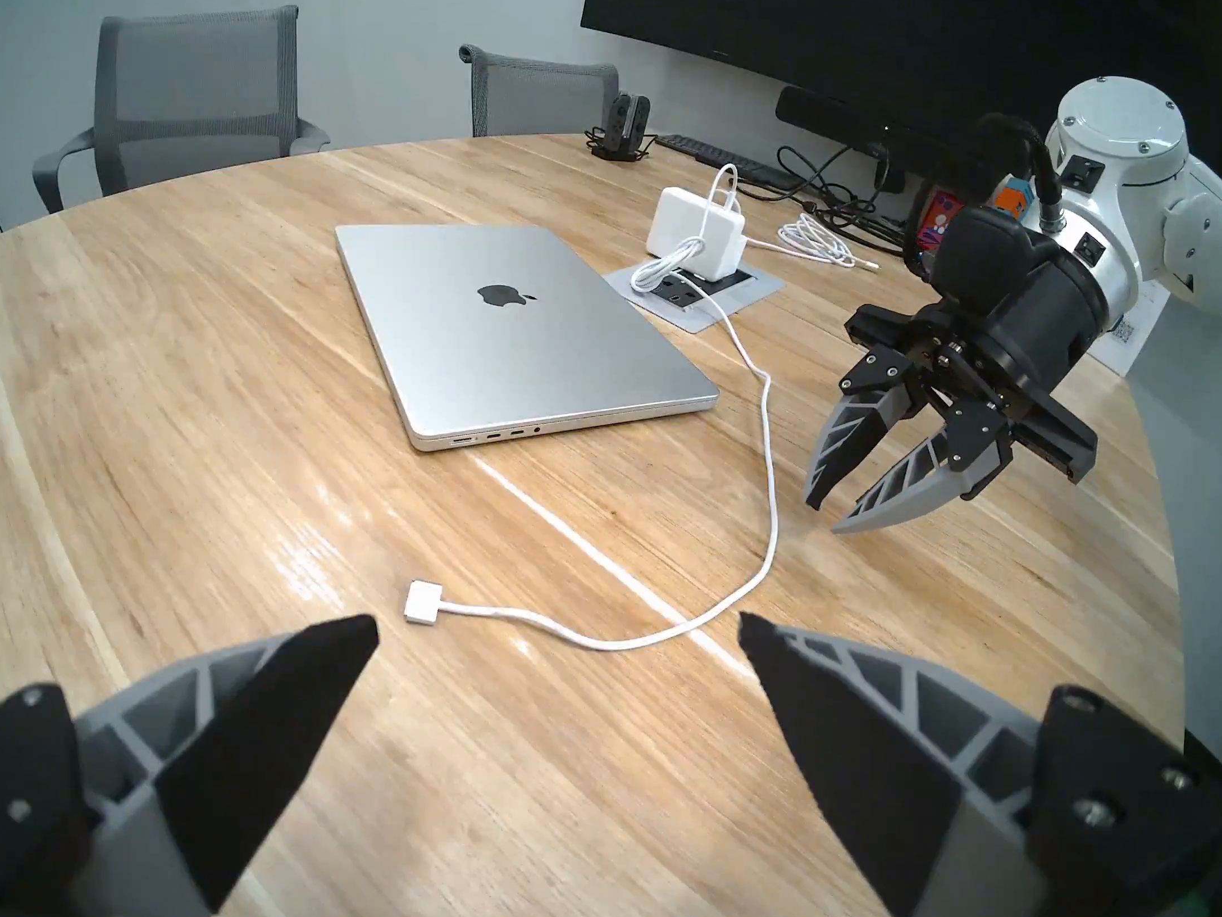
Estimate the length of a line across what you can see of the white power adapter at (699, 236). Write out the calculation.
Actual size ≈ 10.4 cm
Edge pixels: (653, 218), (742, 253)
Apparent size = sqrt((742 - 653)^2 + (253 - 218)^2) = 96 px
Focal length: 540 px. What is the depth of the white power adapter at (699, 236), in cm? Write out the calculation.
Distance from the camera = focal length * actual size / apparent size = 540 * 10.4 / 96 = 58.5 cm
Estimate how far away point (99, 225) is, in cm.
45.6
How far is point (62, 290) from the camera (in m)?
0.364
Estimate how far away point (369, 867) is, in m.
0.164
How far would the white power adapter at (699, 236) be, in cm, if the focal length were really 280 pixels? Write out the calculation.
Distance from the camera = focal length * actual size / apparent size = 280 * 10.4 / 96 = 30.3 cm
